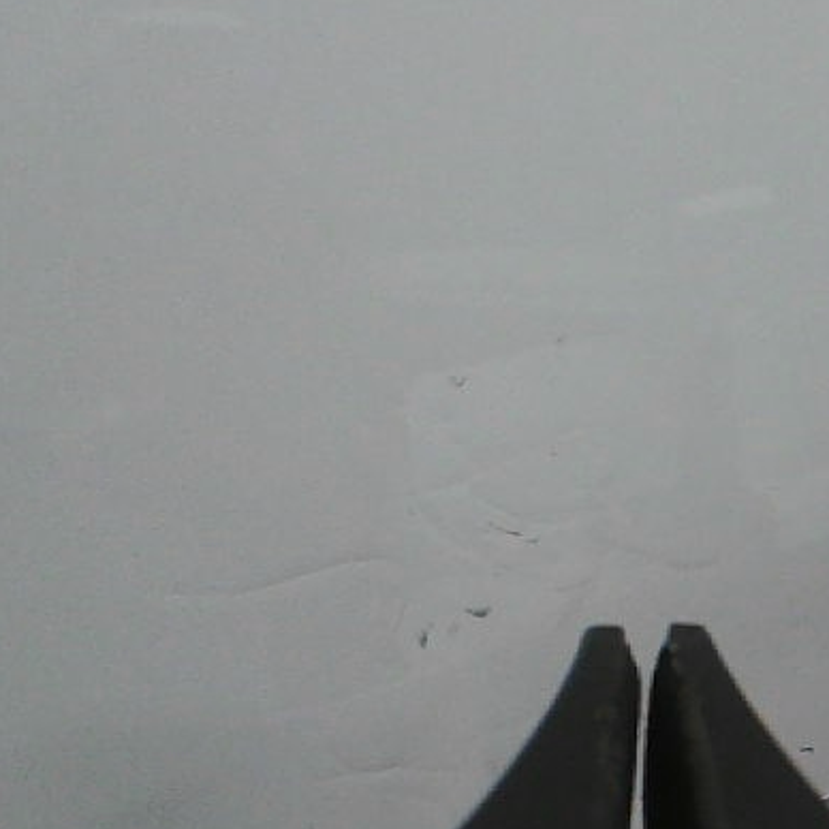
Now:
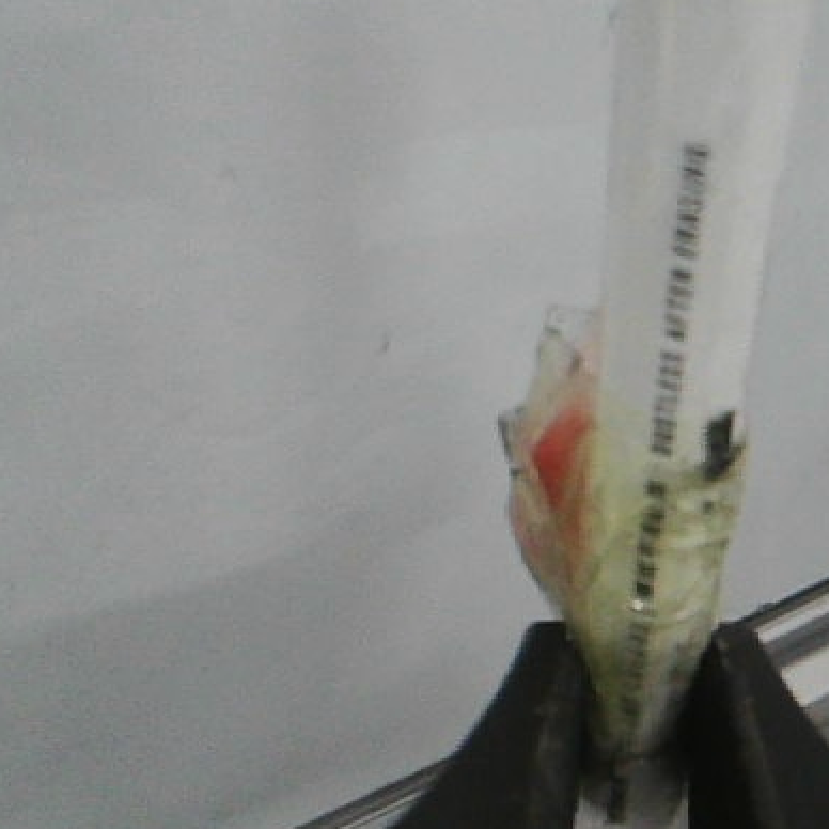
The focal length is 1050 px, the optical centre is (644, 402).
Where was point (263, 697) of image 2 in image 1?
out of view
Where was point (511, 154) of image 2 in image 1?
out of view
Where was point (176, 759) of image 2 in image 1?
out of view
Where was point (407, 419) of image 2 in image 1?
out of view
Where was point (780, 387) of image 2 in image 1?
out of view
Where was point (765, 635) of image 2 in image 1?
out of view
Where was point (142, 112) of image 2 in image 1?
out of view
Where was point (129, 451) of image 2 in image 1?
out of view
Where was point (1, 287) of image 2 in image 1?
out of view
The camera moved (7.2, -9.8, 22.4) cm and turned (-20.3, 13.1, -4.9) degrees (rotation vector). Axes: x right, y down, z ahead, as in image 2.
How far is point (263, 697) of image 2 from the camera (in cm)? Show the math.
In image 1: out of view, so can't triangulate
Estimated depth: about 19.7 cm
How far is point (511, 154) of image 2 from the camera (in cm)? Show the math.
In image 1: out of view, so can't triangulate
Estimated depth: about 15.3 cm
